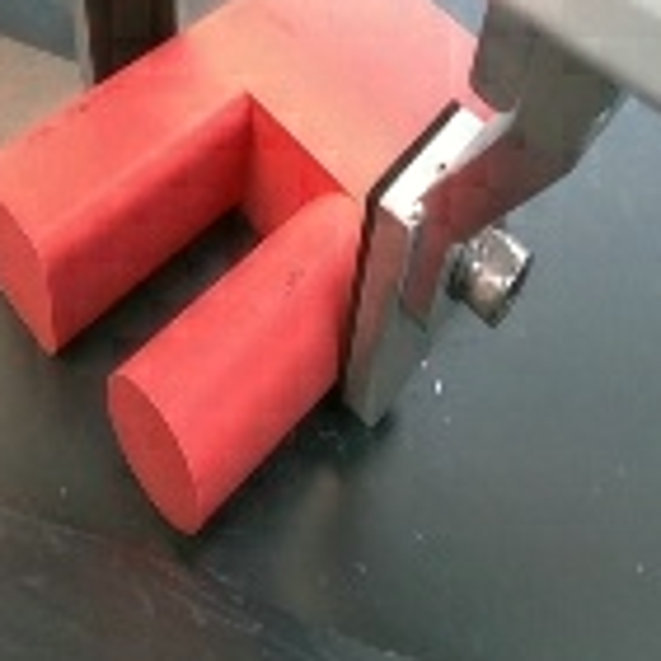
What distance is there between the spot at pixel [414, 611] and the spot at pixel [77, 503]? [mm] about 60 millimeters
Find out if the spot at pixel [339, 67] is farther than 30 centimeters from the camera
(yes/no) no
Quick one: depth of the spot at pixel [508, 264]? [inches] about 4.7 inches
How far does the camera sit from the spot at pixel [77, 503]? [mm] about 122 millimeters
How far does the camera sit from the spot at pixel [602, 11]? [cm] about 7.2 centimeters
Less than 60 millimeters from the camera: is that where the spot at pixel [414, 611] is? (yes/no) no
